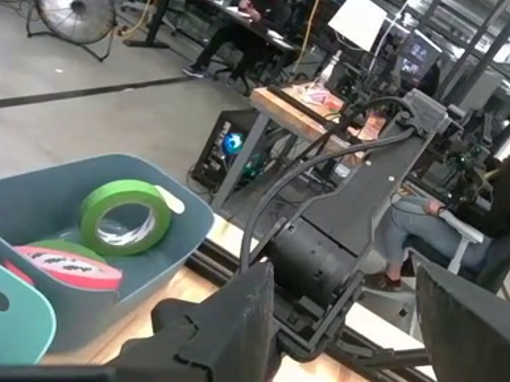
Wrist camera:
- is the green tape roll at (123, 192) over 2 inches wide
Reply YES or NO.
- YES
